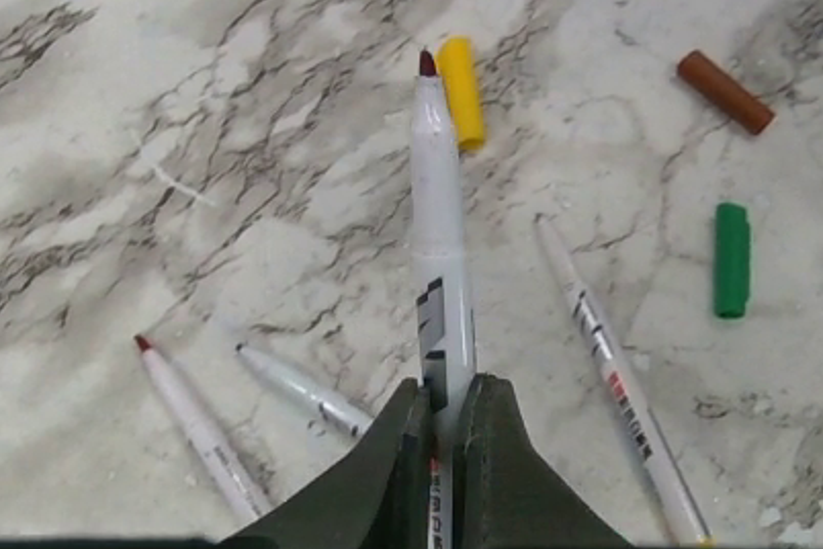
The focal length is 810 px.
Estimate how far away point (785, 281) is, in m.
0.299
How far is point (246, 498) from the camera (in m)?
0.238
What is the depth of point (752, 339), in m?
0.290
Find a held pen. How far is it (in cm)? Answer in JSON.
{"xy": [437, 207], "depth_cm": 13.7}
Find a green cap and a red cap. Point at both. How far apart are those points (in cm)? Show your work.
Green cap: pixel (733, 261), depth ~ 28.9 cm
Red cap: pixel (727, 91), depth ~ 31.0 cm
Offset across the image ~ 6.7 cm
Depth offset = 31.0 - 28.9 = 2.1 cm
Distance = sqrt(offset across the image**2 + depth offset**2) = sqrt(6.7**2 + 2.1**2) = 7.0 cm
